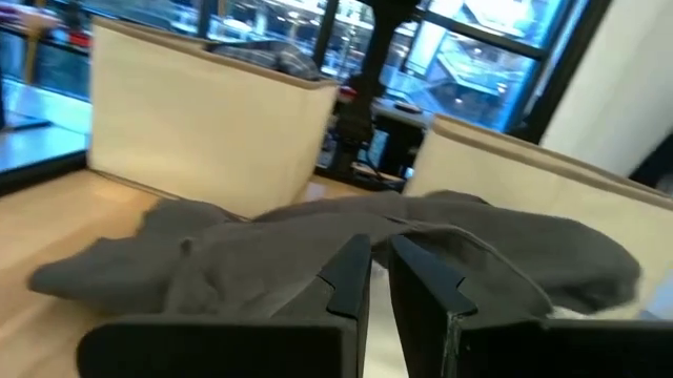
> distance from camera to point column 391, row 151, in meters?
1.086m
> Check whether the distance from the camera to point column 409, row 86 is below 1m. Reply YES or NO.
NO
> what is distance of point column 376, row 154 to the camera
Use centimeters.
109.4cm
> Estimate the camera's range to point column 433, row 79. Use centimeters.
312.0cm
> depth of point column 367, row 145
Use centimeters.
74.8cm
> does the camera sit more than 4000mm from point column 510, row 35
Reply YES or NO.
NO
